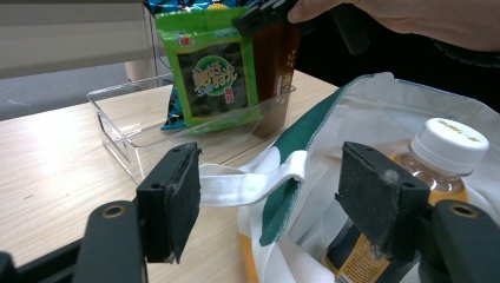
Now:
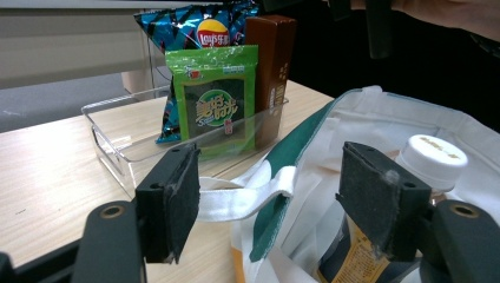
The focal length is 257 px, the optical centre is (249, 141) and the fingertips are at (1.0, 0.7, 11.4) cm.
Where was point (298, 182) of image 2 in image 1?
[308, 167]
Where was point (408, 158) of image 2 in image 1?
[426, 142]
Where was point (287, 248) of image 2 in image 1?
[294, 234]
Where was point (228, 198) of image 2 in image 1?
[237, 183]
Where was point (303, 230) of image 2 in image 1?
[311, 218]
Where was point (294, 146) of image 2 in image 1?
[304, 132]
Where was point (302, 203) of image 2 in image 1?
[309, 191]
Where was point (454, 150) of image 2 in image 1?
[474, 133]
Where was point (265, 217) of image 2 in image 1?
[275, 202]
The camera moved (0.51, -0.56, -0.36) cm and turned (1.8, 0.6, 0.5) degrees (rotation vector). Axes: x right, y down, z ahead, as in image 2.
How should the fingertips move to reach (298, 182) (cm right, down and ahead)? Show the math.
Match in image 1: (308, 167)
Lens distortion: small
Corrected for the turn = (308, 167) rotated by (-1.8, -0.6, -0.5) degrees = (306, 175)
Disparity in x = 306 − 298 = 8 px, too small to triangulate
Estimated depth ≈ 33.5 cm
Right of the camera = (x − centre x) × depth ÷ focal length = (298 − 249) × 33.5 ÷ 257 = 6.4 cm
Down from the camera = (y − centre y) × depth ÷ focal length = (182 − 141) × 33.5 ÷ 257 = 5.3 cm
Offset = (right, down, depth) − fingertips = (6.4, 5.3, 33.5) − (1.0, 0.7, 11.4) = (5.4, 4.6, 22.1) cm
Is that point where the fingertips would close? no
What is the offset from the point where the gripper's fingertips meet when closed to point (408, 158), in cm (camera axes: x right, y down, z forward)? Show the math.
Match in image 1: (426, 142)
Lens distortion: small
Corrected for the turn = (426, 142) rotated by (-1.8, -0.6, -0.5) degrees = (422, 149)
Disparity in x = 422 − 408 = 14 px
Pixels from centre = 422 − 249 = 173 px
Depth = (focal length × move right − pixels from centre × move ahead) ÷ disparity = (257 × 0.51 − 173 × (-0.36)) ÷ 14 = (131.07 − (-62.28)) ÷ 14 = 193.35 ÷ 14 = 13.8 cm
Right of the camera = (x − centre x) × depth ÷ focal length = (408 − 249) × 13.8 ÷ 257 = 8.5 cm
Down from the camera = (y − centre y) × depth ÷ focal length = (158 − 141) × 13.8 ÷ 257 = 0.9 cm
Offset = (right, down, depth) − fingertips = (8.5, 0.9, 13.8) − (1.0, 0.7, 11.4) = (7.5, 0.2, 2.4) cm
Is that point where the fingertips would close? no
